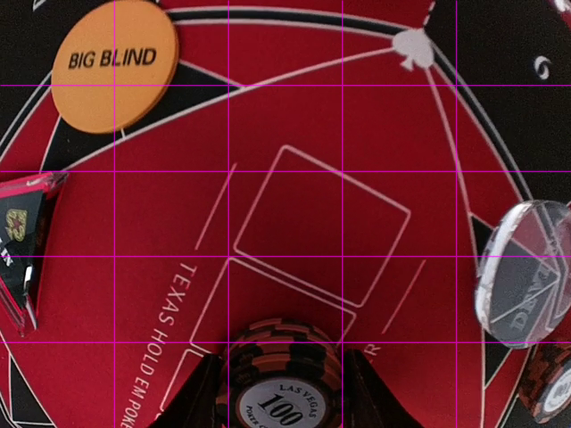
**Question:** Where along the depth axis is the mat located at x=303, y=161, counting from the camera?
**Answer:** 0.090 m

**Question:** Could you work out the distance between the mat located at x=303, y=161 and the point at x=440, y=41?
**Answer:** 0.067 m

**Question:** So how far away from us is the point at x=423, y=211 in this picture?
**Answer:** 0.092 m

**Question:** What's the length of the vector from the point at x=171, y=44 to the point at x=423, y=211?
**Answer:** 0.096 m

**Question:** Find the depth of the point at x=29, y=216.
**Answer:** 0.086 m

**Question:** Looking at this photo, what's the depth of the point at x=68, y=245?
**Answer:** 0.091 m

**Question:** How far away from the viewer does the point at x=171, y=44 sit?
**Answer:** 0.083 m

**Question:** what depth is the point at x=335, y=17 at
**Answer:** 0.085 m

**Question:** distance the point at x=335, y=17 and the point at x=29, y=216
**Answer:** 0.126 m

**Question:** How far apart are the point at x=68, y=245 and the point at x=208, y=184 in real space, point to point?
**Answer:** 0.057 m

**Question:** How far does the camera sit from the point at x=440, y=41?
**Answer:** 0.086 m

